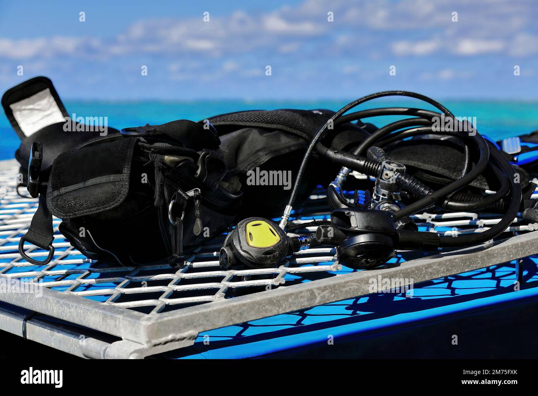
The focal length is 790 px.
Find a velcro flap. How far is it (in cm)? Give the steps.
Pixel: (90, 179)
Edges: (49, 208), (136, 142)
Apparent size = sqrt((136 - 49)**2 + (208 - 142)**2) = 109 px
Physical size ~ 13.7 cm
Distance from the camera = focal length * physical size / apparent size = 790 * 13.7 / 109 = 99.3 cm
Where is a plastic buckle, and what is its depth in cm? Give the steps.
Pixel: (34, 168)
Edges: (32, 197), (37, 141)
Apparent size = sqrt((37 - 32)**2 + (197 - 141)**2) = 56 px
Physical size ~ 7.2 cm
Distance from the camera = focal length * physical size / apparent size = 790 * 7.2 / 56 = 101.6 cm
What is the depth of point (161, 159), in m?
1.024
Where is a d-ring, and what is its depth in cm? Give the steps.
Pixel: (32, 259)
Edges: (19, 248), (51, 258)
Apparent size = sqrt((51 - 19)**2 + (258 - 248)**2) = 34 px
Physical size ~ 4.5 cm
Distance from the camera = focal length * physical size / apparent size = 790 * 4.5 / 34 = 104.6 cm
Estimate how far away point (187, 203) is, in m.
1.070
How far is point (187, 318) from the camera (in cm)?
89.3
